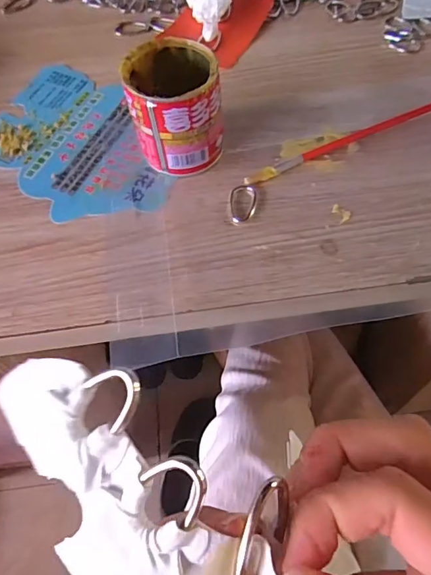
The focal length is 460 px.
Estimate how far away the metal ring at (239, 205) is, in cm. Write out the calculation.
Endpoints: (243, 184), (243, 222)
Physical size ≈ 2.8 cm
Apparent size = 222 - 184 = 38 px
Depth = focal length * physical size / apparent size = 460 * 2.8 / 38 = 33.9 cm
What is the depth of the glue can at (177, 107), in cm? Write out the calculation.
Endpoints: (172, 37), (173, 176)
Physical size ≈ 10.0 cm
Apparent size = sqrt((173 - 172)^2 + (176 - 37)^2) = 139 px
Depth = focal length * physical size / apparent size = 460 * 10.0 / 139 = 33.1 cm
